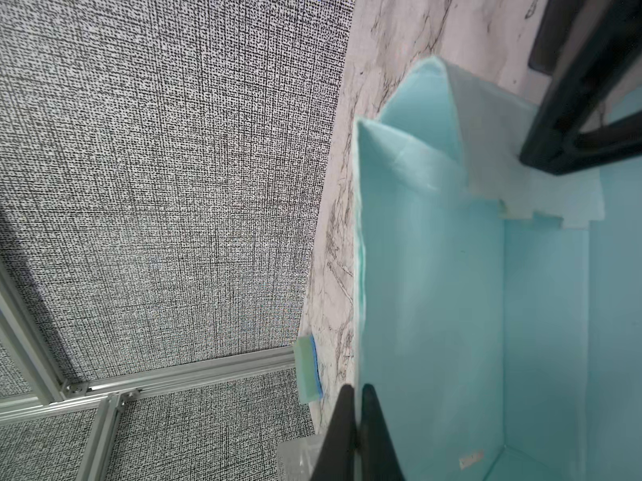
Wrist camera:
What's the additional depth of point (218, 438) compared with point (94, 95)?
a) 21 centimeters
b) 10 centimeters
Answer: a)
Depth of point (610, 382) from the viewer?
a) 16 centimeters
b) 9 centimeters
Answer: b)
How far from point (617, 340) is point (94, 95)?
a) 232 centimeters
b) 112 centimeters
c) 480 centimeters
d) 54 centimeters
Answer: d)
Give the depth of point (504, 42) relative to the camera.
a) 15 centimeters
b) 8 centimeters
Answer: a)
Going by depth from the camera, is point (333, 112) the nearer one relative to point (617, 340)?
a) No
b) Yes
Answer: a)
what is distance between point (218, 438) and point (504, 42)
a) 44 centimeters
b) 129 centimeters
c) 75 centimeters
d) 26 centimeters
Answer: c)
